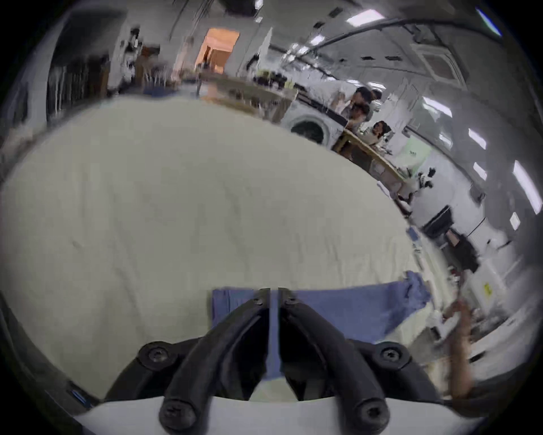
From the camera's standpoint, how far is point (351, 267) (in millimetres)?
308

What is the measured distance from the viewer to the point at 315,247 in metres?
0.293

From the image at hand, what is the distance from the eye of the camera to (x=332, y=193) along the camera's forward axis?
1.596ft

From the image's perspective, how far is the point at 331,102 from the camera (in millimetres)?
1427

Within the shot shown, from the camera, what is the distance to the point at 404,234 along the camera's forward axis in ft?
2.296

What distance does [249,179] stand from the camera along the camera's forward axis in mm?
329

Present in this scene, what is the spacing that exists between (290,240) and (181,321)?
206 mm

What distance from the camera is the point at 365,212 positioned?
1.775ft

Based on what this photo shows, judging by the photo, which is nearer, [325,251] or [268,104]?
[325,251]

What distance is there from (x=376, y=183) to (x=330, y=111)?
0.760m

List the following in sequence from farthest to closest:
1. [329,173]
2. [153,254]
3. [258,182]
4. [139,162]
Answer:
[329,173], [258,182], [139,162], [153,254]

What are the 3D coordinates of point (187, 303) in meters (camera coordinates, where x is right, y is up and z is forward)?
(-0.092, -0.093, 0.145)

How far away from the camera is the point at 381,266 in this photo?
0.374 m

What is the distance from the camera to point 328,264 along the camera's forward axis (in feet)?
0.926

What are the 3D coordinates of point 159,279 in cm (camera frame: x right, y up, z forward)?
(-12.5, -6.9, 14.4)

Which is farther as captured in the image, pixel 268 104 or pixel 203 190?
pixel 268 104

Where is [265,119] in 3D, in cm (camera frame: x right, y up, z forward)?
(-6.9, 102.2, 147.8)

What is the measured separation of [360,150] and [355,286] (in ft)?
8.632

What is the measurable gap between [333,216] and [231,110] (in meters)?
0.689

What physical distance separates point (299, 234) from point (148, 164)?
310 millimetres

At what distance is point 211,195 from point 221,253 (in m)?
0.106

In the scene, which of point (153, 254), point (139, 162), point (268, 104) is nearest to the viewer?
point (153, 254)

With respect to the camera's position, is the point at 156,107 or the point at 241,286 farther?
the point at 156,107
